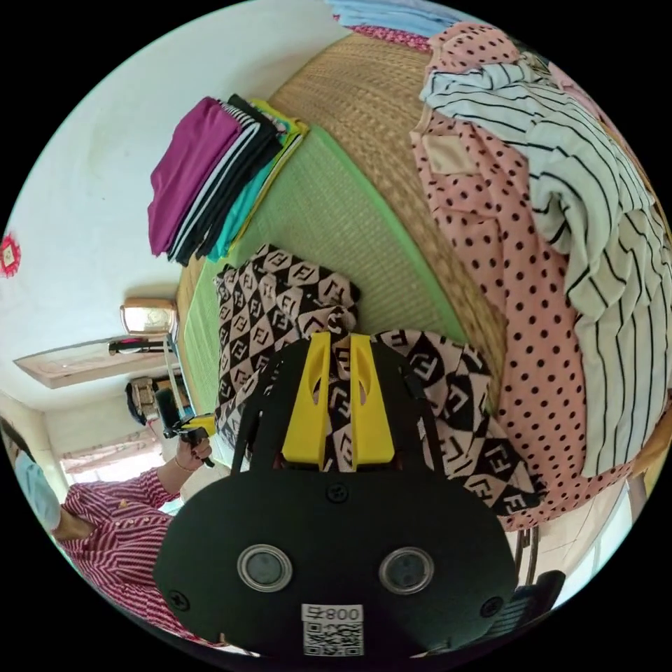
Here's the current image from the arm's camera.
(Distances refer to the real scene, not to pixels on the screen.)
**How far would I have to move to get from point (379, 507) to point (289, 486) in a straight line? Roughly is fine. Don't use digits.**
one inch

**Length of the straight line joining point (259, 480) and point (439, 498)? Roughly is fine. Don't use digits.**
two inches

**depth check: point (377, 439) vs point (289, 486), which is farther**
point (377, 439)

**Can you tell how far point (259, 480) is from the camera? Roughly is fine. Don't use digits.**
two inches

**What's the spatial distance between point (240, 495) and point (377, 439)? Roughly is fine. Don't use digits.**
two inches

